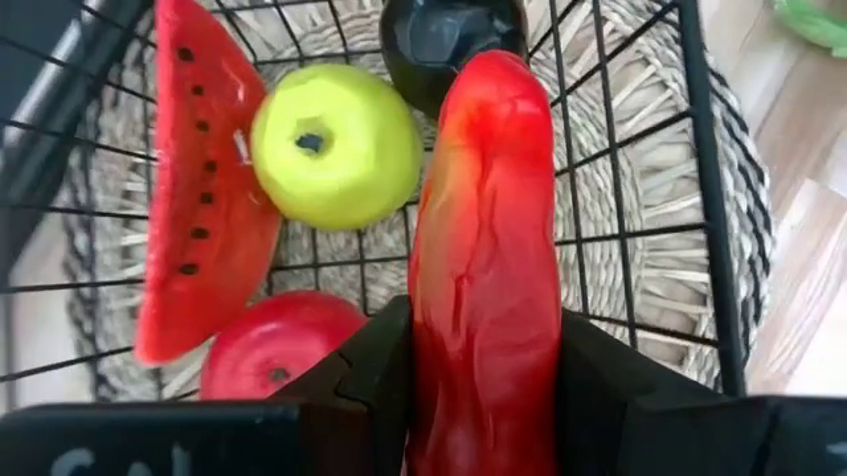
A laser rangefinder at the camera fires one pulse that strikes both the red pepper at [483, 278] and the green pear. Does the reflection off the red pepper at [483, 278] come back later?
no

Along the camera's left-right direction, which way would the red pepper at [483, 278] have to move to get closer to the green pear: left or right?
left

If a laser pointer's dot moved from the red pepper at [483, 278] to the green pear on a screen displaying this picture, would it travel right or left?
left

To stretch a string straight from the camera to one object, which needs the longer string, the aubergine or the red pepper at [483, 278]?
the aubergine

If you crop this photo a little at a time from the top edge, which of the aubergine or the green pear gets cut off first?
the aubergine

